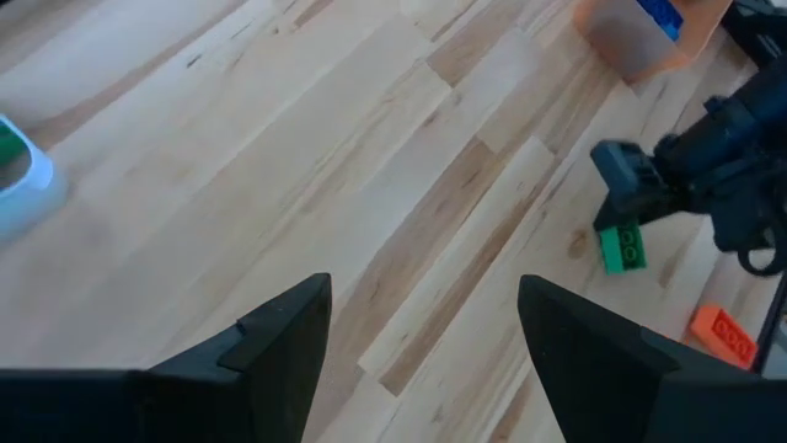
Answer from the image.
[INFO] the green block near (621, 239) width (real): 3.8 centimetres
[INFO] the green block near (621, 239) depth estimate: 39.6 centimetres
